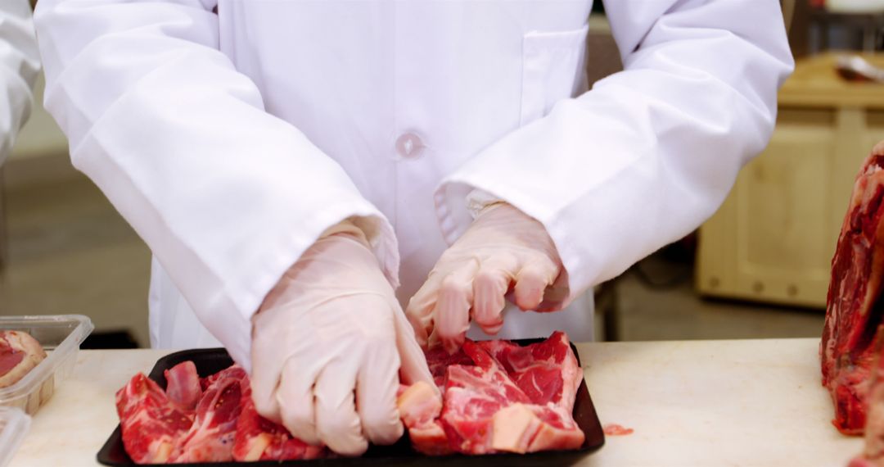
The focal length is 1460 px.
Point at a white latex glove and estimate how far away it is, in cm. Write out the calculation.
Position in the image: (333, 348)
Edge pixels: (339, 224), (339, 453)
Apparent span = 453 - 224 = 229 px
Actual span ~ 15.5 cm
Distance = focal length * actual span / apparent span = 1460 * 15.5 / 229 = 98.8 cm
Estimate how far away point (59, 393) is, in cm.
115.8
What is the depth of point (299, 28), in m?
1.215
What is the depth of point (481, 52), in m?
1.228
